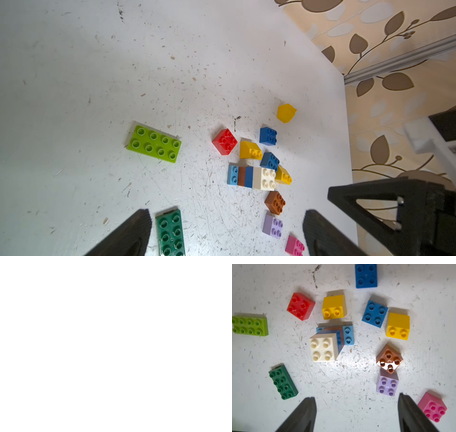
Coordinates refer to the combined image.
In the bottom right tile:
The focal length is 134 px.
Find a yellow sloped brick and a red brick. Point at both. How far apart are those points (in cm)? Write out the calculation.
Yellow sloped brick: pixel (334, 307), depth ≈ 20.0 cm
Red brick: pixel (300, 306), depth ≈ 21.2 cm
Gap across the image ≈ 5.5 cm
Depth gap = 21.2 − 20.0 = 1.2 cm
Distance = √(gap across the image² + depth gap²) = √(5.5² + 1.2²) = 5.6 cm
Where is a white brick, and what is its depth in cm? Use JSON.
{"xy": [323, 347], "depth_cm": 17.0}
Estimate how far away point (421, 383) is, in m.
0.24
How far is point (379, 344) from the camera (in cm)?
23.3
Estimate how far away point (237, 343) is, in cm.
26.6
